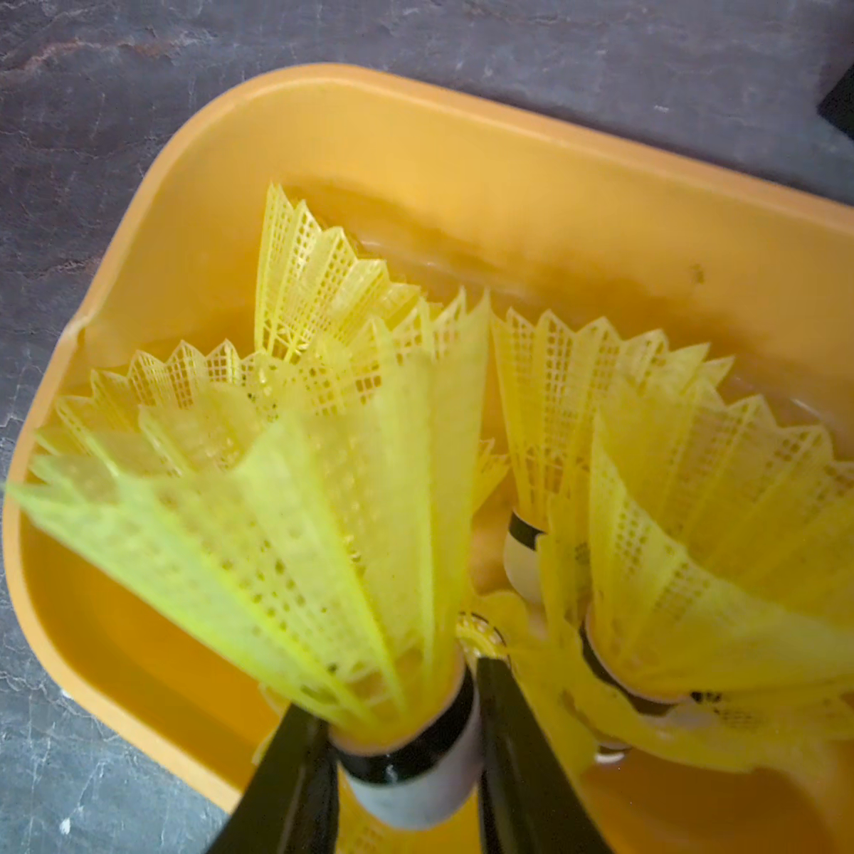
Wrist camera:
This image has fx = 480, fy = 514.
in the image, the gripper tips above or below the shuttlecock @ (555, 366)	below
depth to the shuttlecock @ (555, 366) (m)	0.120
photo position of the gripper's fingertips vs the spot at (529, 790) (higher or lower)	higher
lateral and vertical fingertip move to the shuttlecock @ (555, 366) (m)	right 0.036, up 0.045
